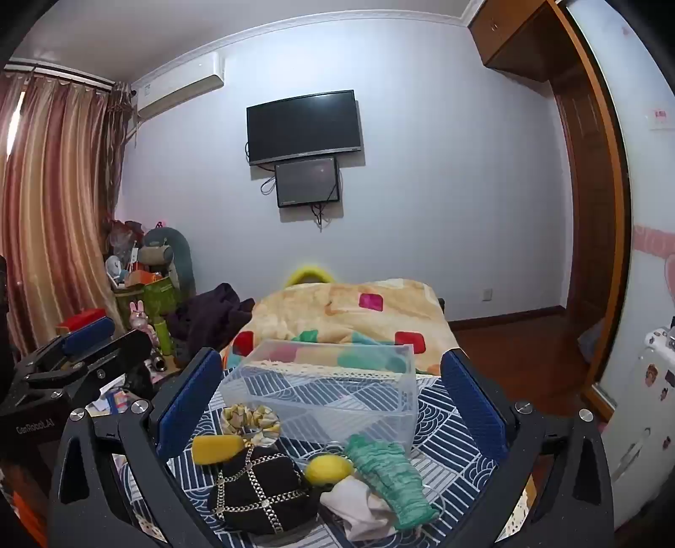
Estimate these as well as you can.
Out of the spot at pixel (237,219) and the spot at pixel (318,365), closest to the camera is the spot at pixel (318,365).
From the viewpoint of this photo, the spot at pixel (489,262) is 161 centimeters away.
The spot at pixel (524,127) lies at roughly 130 centimeters from the camera.
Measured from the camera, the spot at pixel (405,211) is 158 centimeters away.
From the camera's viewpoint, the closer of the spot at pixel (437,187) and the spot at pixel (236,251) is the spot at pixel (437,187).
